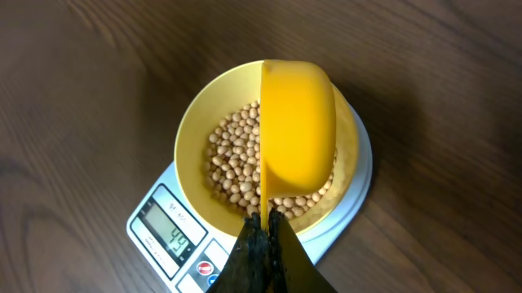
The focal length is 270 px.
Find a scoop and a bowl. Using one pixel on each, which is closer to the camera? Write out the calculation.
Scoop: pixel (298, 102), depth ≈ 9.8 cm
Bowl: pixel (232, 90), depth ≈ 20.1 cm
Compare the depths: 9.8 < 20.1
Closer to the camera: scoop
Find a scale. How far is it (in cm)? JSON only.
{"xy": [185, 248], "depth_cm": 22.9}
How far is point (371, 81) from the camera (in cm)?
24.9
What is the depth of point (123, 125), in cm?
30.8
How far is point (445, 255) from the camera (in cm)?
19.7
